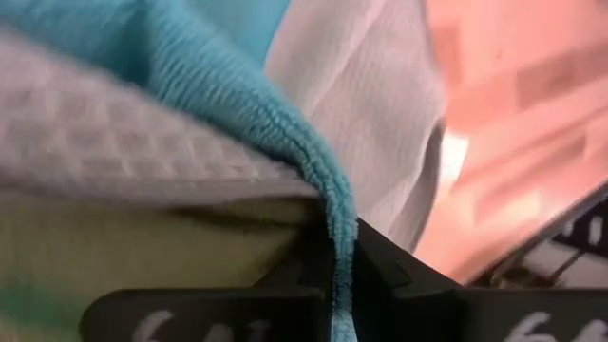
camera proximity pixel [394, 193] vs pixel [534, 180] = Pixel [394, 193]
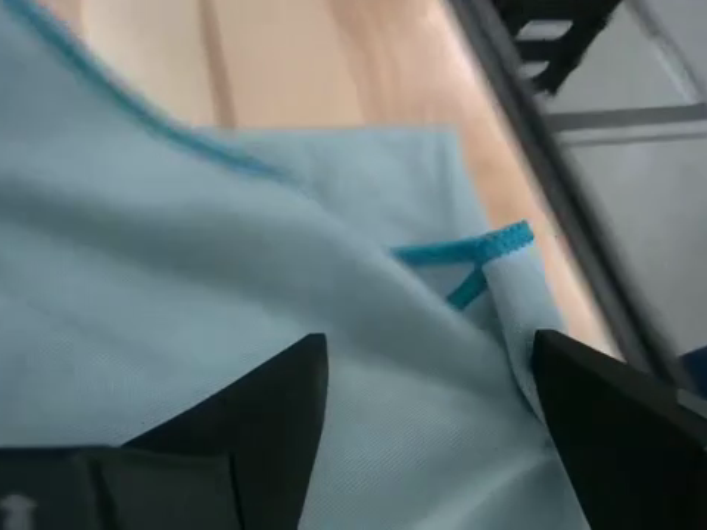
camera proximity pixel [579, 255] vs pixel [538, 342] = Pixel [538, 342]
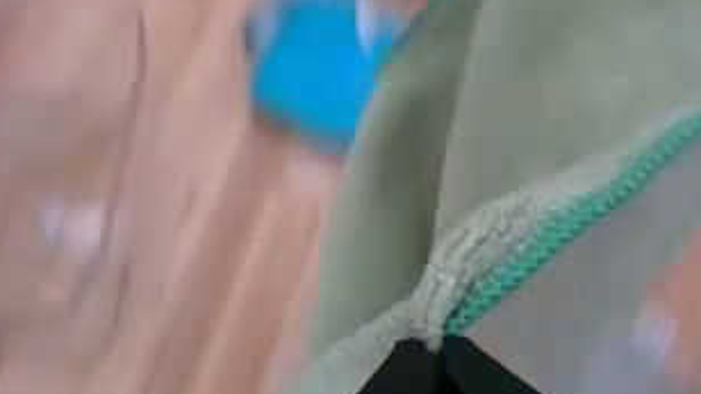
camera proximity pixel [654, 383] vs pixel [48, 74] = Pixel [654, 383]
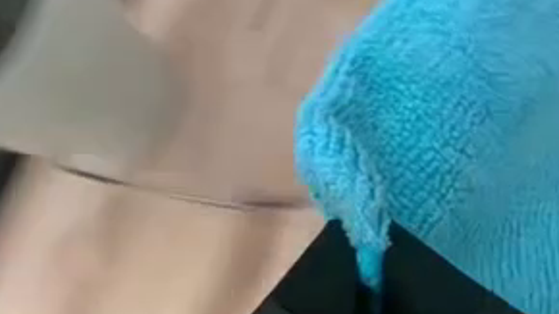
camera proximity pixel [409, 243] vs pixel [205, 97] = Pixel [409, 243]
